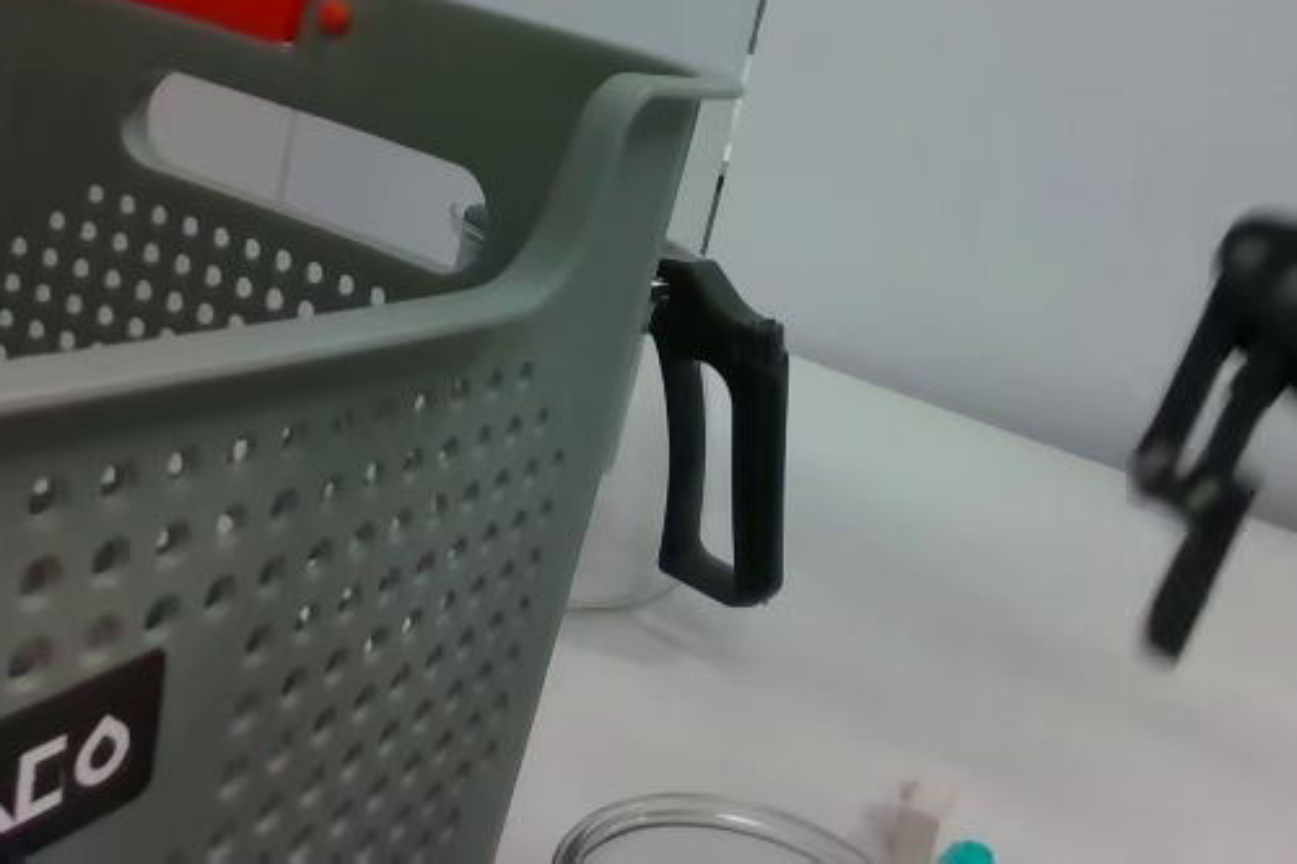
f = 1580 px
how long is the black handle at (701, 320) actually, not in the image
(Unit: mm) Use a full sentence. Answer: Judging from the image, the black handle at (701, 320) is about 107 mm long.
